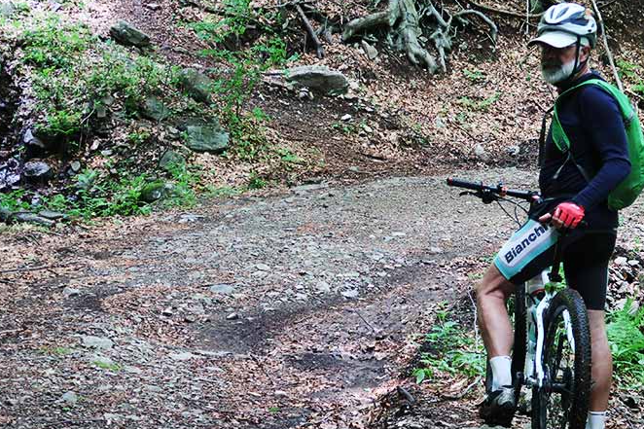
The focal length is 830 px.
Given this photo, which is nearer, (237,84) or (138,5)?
(237,84)

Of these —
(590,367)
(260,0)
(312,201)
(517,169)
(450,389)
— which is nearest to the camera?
(590,367)

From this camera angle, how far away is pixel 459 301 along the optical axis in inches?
285

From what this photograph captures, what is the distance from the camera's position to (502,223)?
10547 millimetres

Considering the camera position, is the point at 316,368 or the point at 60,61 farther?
the point at 60,61

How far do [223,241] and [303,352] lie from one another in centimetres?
301

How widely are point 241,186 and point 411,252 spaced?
11.4 ft

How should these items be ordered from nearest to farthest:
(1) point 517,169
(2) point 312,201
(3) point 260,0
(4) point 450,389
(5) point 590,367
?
(5) point 590,367 → (4) point 450,389 → (2) point 312,201 → (1) point 517,169 → (3) point 260,0

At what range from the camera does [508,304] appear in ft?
16.7

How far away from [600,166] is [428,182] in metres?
8.63

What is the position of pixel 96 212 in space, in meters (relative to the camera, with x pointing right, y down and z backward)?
(-2.83, -0.02, -10.52)

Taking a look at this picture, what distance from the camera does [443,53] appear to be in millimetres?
16179

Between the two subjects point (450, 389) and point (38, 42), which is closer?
point (450, 389)

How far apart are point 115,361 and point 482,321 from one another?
280 cm

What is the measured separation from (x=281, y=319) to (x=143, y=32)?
27.9ft

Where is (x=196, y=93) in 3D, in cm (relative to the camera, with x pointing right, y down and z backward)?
(-195, -186, -1298)

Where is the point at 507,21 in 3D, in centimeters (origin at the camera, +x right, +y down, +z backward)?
(397, -411, -1775)

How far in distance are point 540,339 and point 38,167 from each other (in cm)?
895

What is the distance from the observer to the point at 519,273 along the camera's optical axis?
4.17m

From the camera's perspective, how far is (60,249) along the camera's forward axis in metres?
8.92

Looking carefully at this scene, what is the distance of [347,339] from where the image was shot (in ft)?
22.4

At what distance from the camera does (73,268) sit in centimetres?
815

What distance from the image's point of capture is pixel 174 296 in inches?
293
